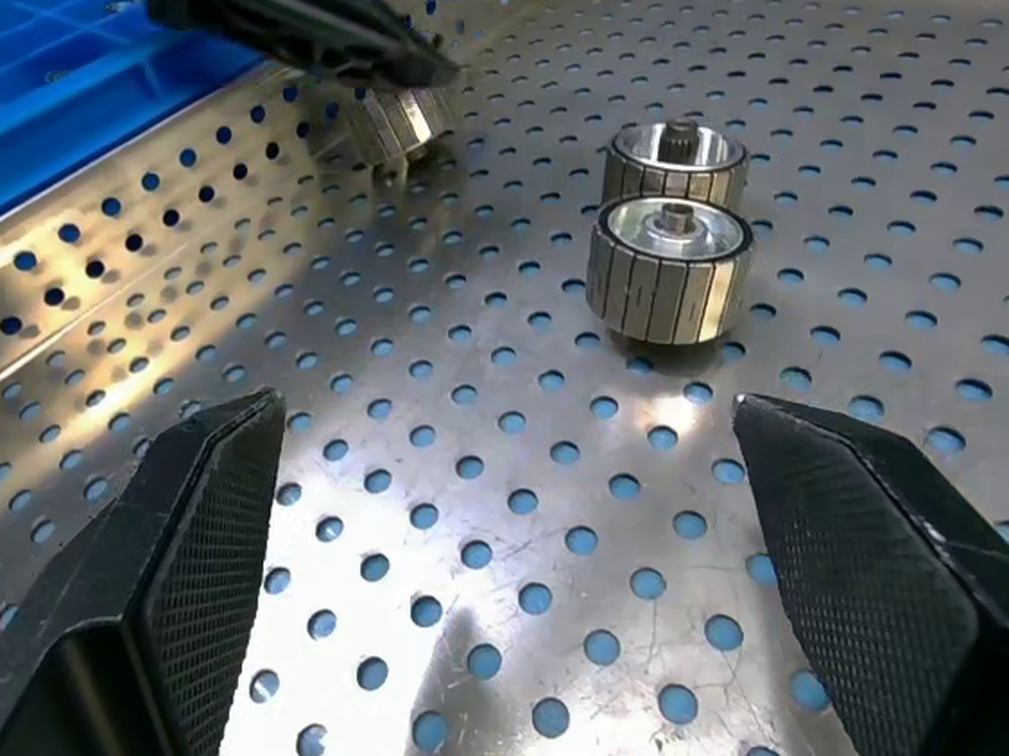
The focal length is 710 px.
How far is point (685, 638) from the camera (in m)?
0.123
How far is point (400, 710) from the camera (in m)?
0.125
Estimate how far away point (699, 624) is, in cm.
12.4
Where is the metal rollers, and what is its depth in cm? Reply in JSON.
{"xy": [669, 266], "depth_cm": 14.8}
